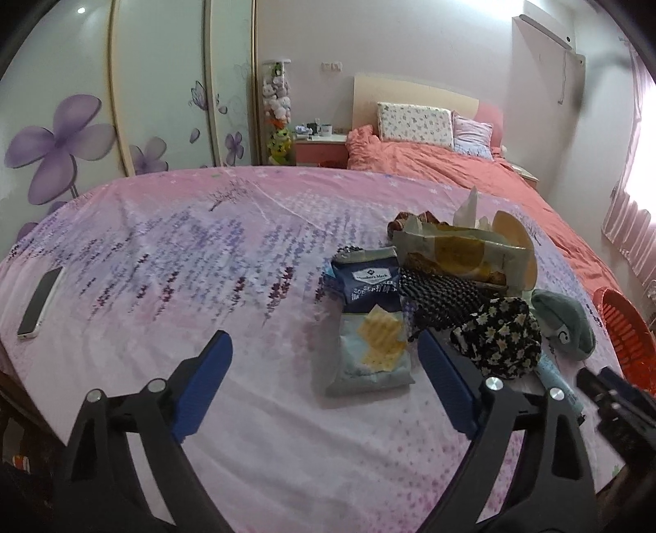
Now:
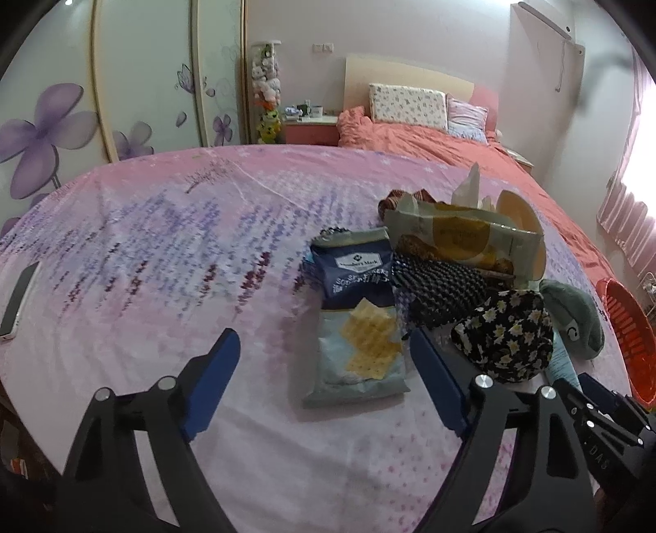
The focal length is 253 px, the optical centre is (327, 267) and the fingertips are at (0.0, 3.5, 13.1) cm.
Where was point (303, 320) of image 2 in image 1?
[324, 325]
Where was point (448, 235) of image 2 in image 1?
[448, 253]
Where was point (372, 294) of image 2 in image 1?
[383, 301]
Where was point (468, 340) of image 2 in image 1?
[464, 341]
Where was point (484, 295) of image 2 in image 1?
[479, 303]
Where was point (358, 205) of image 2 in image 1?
[369, 226]
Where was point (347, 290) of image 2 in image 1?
[363, 298]
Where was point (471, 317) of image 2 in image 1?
[467, 322]
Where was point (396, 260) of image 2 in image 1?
[403, 274]
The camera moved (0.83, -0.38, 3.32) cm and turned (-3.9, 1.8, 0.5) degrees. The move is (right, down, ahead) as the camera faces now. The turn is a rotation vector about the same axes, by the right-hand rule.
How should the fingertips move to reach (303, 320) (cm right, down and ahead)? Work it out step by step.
Same point in image 1: (324, 325)
Lens distortion: small
Corrected for the turn = (324, 325) rotated by (3.9, -1.8, -0.5) degrees = (317, 307)
Disparity in x = 317 - 303 = 14 px
Pixels from centre = 317 - 327 = -10 px
Depth = (focal length × move right - pixels from centre × move ahead) / disparity = (253 × 0.83 - (-10) × 3.32) / 14 = (209.99 - (-33.2)) / 14 = 243.19 / 14 = 17.4 cm
Right of the camera = (x - centre x) × depth / focal length = (303 - 327) × 17.4 / 253 = -1.7 cm
Down from the camera = (y - centre y) × depth / focal length = (320 - 267) × 17.4 / 253 = 3.6 cm
From the fingertips = (right, down, depth) - fingertips = (-1.7, 3.6, 17.4) - (0.0, 3.5, 13.1) = (-1.7, 0.1, 4.3) cm
Would the fingertips close on that exact spot? no
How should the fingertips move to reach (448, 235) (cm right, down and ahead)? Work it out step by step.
Same point in image 1: (448, 253)
Lens distortion: small
Corrected for the turn = (448, 253) rotated by (3.9, -1.8, -0.5) degrees = (439, 235)
Disparity in x = 439 - 448 = -9 px, too small to triangulate
Depth by eye ≈ 19.8 cm
Right of the camera ≈ 10.4 cm
Down from the camera ≈ -2.7 cm
From the fingertips = (right, down, depth) - fingertips = (10.4, -2.7, 19.8) - (0.0, 3.5, 13.1) = (10.4, -6.2, 6.7) cm
Would the fingertips close on that exact spot? no
